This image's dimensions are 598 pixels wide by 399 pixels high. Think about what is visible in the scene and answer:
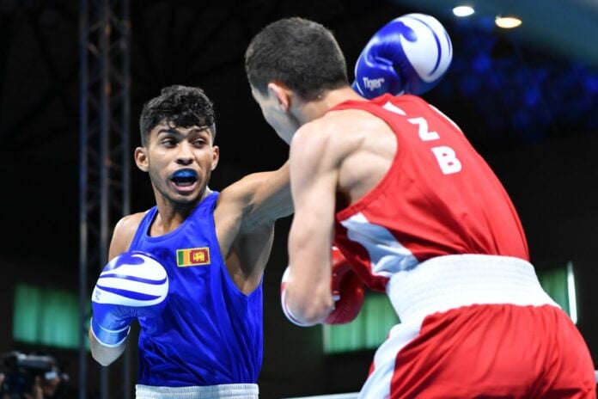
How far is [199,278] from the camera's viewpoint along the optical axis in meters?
2.69

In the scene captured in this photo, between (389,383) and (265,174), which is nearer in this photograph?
(389,383)

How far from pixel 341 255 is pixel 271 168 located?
831 cm

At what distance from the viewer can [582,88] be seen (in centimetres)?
785

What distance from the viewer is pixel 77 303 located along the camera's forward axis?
11078 mm

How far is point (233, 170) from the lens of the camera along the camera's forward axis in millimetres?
10383

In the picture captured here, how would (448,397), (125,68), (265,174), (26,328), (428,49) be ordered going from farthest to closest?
1. (26,328)
2. (125,68)
3. (265,174)
4. (428,49)
5. (448,397)

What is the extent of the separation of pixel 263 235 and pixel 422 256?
1131 mm

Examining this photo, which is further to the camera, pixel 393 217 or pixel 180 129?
pixel 180 129

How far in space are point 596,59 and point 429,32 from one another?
5.30 meters

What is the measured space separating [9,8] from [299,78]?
9.01 metres

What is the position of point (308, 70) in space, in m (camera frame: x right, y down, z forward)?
(0.02, -0.27, 1.87)

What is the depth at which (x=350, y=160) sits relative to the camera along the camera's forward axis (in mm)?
1760

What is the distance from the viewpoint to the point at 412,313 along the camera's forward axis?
175cm

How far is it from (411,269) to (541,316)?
262 millimetres

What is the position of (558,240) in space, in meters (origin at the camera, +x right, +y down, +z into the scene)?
(2.39, 0.38, 8.34)

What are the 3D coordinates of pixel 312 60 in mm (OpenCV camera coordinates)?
(28, -287, 1870)

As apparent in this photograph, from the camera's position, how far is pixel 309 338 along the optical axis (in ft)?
33.3

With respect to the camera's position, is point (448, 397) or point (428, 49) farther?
point (428, 49)

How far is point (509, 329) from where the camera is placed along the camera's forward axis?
1680mm

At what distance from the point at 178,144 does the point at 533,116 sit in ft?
19.6

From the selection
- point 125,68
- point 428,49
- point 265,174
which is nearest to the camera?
point 428,49

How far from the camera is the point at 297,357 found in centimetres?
1029
